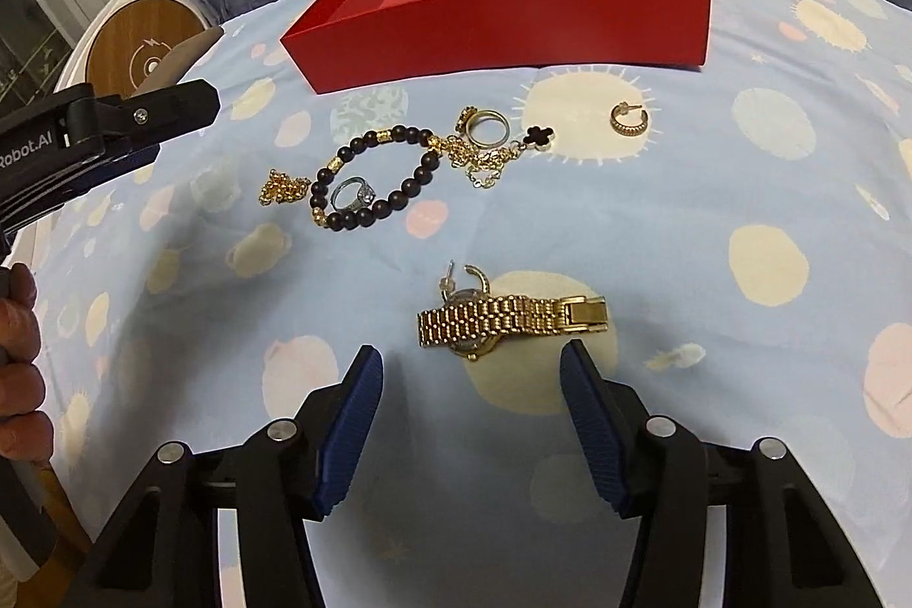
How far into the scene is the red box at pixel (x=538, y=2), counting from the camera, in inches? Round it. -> It's 6in away.
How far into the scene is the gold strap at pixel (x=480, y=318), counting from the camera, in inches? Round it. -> It's 5in away.
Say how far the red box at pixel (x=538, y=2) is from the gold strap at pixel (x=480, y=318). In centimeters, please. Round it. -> 14cm or so.
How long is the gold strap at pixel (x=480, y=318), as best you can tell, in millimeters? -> About 64mm, I think.
